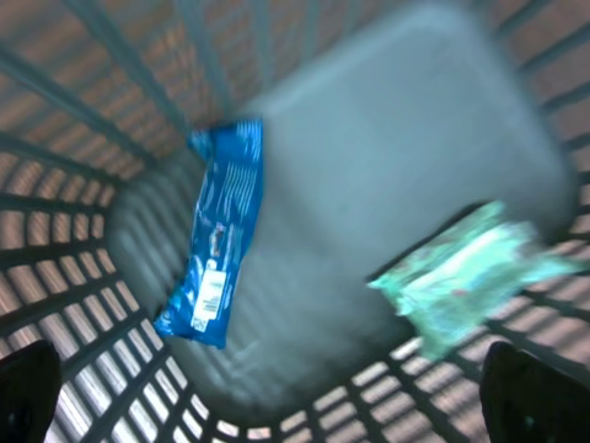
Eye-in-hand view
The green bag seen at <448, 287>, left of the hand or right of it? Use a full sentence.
Measured against the claw, the green bag seen at <448, 287> lies right.
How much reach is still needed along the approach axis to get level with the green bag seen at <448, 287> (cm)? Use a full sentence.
The approach depth from the fingertips to the green bag seen at <448, 287> is about 17.4 cm.
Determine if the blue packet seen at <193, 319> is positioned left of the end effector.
yes
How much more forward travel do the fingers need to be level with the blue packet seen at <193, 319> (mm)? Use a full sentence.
The approach-axis offset between the TCP and the blue packet seen at <193, 319> is 175 mm.
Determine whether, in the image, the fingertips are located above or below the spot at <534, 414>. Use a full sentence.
In the image, the fingertips are above the spot at <534, 414>.
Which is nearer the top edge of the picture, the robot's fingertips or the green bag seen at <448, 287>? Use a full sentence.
The green bag seen at <448, 287> is nearer the top of the picture than the robot's fingertips.
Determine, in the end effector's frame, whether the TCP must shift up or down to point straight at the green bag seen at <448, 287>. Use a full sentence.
To aim directly at the green bag seen at <448, 287>, the end effector must shift, in its own frame, down.
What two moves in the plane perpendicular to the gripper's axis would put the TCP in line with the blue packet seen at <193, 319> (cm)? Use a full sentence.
The in-plane displacement from the gripper axis to the blue packet seen at <193, 319> amounts to 5.5 cm to the left and 13.1 cm down.
